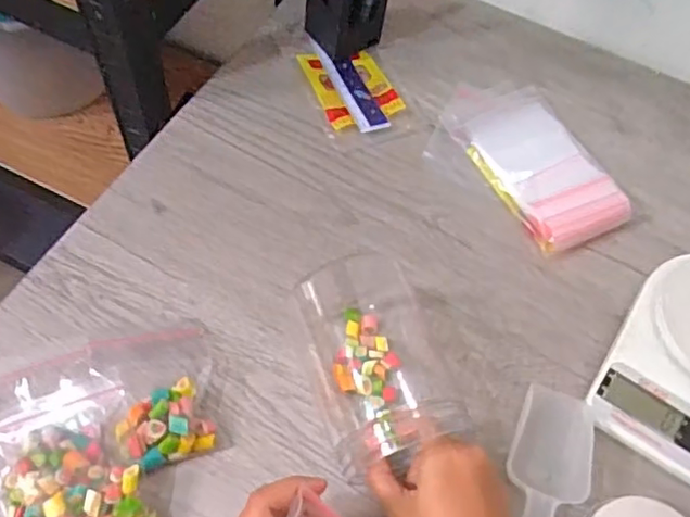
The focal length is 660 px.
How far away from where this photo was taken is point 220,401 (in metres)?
0.468

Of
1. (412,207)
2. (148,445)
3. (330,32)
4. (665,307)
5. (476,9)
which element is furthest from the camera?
(476,9)

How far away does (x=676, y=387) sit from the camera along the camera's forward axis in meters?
0.476

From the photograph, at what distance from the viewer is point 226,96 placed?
632mm

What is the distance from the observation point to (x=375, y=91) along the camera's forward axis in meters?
0.635

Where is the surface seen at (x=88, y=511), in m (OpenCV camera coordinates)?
(-0.156, 0.154, 0.404)

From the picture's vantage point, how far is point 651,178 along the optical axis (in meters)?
0.615

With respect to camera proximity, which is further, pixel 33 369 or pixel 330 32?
pixel 330 32

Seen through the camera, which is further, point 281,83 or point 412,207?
point 281,83

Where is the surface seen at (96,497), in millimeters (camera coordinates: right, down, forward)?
(-153, 147, 407)

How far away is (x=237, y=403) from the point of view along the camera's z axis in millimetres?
470

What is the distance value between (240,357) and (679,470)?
1.042 feet

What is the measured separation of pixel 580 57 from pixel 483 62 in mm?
106

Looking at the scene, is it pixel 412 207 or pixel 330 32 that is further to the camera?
pixel 330 32

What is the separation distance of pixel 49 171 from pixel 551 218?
28.37 inches

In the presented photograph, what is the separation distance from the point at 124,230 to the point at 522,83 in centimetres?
39.8

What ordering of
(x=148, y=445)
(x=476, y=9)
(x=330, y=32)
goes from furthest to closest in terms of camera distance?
(x=476, y=9), (x=330, y=32), (x=148, y=445)

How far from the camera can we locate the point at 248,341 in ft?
1.635

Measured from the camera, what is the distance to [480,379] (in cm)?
49.1

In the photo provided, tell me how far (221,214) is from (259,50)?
0.668 ft

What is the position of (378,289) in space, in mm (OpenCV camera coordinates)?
(24, 23, 488)

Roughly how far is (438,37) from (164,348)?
420 mm

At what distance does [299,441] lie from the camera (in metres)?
0.461
